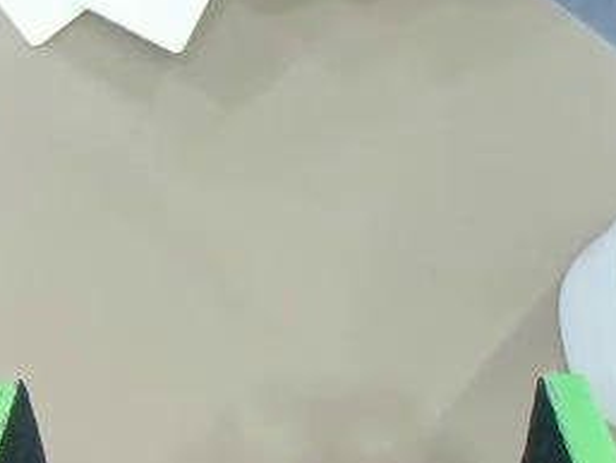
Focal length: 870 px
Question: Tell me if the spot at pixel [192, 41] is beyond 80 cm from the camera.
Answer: Nope.

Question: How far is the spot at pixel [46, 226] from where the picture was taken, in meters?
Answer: 0.551

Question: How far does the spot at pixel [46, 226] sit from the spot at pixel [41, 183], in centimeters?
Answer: 3.0

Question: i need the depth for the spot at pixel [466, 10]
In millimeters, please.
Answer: 581

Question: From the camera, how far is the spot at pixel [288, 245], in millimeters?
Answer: 545

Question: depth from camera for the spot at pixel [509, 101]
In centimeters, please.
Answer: 56.4

